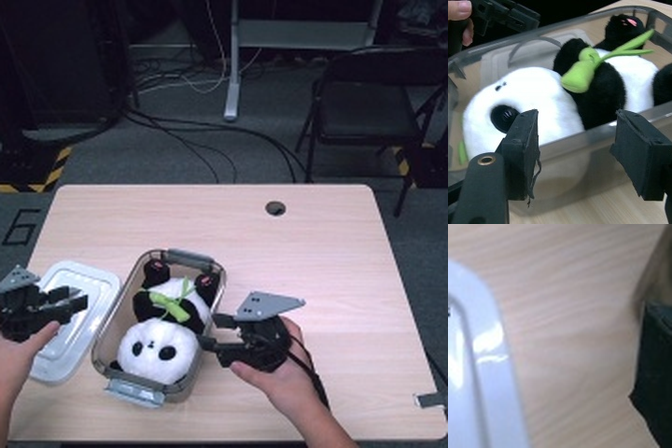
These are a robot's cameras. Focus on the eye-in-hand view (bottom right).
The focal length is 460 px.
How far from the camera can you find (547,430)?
0.673ft

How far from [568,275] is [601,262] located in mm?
26

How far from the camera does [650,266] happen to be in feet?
0.803

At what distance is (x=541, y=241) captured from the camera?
271 millimetres

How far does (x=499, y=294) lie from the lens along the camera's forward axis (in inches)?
9.45

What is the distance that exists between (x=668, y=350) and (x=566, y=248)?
0.191m

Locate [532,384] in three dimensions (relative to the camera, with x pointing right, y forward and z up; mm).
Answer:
(-13, 216, -22)

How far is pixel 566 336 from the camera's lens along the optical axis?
0.777ft

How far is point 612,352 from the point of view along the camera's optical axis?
24.0 cm

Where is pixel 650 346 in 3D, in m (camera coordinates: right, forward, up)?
(0.018, 0.099, -0.002)

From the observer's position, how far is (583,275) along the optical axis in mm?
265

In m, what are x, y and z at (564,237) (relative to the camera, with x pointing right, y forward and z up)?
(0.002, 0.279, 0.060)

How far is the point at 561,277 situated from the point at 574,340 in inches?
1.66

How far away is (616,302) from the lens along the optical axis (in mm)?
260

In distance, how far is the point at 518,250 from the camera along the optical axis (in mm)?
262
